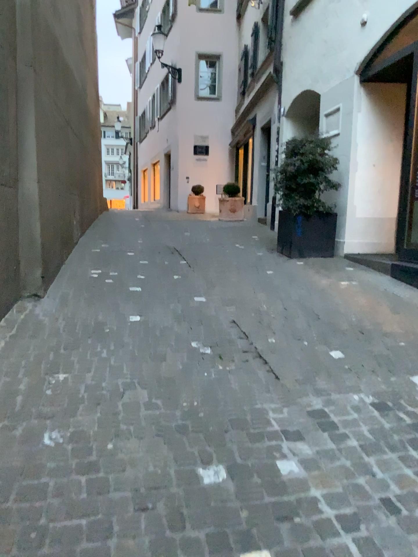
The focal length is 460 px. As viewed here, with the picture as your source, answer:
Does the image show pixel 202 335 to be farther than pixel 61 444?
Yes

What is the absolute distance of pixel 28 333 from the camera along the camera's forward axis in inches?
123

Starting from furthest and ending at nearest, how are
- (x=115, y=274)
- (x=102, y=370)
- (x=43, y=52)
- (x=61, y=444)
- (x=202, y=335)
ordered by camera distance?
(x=115, y=274)
(x=43, y=52)
(x=202, y=335)
(x=102, y=370)
(x=61, y=444)

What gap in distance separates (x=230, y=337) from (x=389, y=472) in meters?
1.58

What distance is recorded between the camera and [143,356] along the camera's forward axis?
9.47ft

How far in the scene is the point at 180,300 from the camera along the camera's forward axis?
414cm

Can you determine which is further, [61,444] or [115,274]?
[115,274]

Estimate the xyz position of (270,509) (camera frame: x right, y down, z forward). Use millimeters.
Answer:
(226, 866, 1685)

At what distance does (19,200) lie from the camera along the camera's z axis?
3607 millimetres

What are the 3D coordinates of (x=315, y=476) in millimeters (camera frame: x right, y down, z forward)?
(439, 834, 1882)

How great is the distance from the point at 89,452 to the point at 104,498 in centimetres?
28

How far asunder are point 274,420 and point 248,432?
0.63ft

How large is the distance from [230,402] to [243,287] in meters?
2.34

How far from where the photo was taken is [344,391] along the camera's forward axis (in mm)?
2580

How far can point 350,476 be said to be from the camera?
74.6 inches

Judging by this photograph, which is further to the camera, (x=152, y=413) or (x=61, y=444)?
(x=152, y=413)

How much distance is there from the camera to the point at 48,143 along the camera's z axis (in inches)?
167

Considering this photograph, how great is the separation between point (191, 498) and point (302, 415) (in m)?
0.83

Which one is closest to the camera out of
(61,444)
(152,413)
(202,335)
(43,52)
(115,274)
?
(61,444)

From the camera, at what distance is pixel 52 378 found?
250 centimetres

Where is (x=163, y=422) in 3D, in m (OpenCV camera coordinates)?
(-0.21, 0.71, 2.17)

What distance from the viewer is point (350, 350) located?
313 cm

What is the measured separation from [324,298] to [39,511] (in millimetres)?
3228
